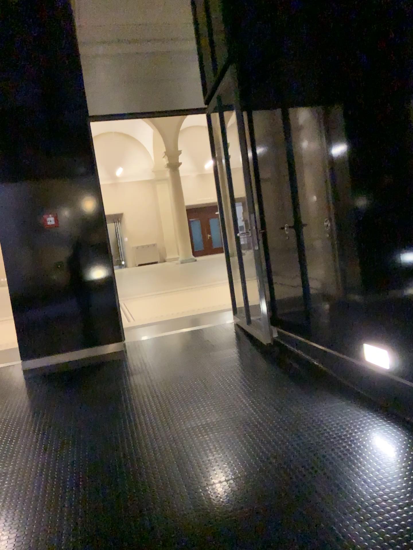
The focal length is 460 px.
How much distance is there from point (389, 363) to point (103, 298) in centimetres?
304

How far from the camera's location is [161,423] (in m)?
3.05

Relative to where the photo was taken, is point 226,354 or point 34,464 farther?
point 226,354

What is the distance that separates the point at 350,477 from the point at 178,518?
2.81 ft

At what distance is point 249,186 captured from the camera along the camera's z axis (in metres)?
4.10

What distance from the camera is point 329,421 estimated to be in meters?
2.84

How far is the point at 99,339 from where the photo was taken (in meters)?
4.82

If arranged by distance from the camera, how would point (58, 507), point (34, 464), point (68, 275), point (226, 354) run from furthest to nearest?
point (68, 275) → point (226, 354) → point (34, 464) → point (58, 507)

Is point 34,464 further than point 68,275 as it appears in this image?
No

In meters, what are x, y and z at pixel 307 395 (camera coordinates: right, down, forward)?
(0.73, 0.90, 3.26)

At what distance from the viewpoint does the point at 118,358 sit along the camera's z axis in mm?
4406

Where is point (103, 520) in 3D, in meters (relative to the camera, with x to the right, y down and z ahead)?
(-0.48, 1.17, 2.13)

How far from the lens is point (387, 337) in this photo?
9.40 feet

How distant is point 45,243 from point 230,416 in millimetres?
2710

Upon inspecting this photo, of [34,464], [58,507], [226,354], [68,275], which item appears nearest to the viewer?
[58,507]

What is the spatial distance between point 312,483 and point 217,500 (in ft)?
1.54

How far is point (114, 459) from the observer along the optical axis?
267 cm

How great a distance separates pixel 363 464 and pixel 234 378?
1.47 m

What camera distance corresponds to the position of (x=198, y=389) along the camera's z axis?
11.7ft

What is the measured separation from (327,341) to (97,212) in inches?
105

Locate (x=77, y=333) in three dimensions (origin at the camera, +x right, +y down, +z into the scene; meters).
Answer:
(-1.37, 0.68, 4.88)

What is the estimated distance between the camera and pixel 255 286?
15.1 ft
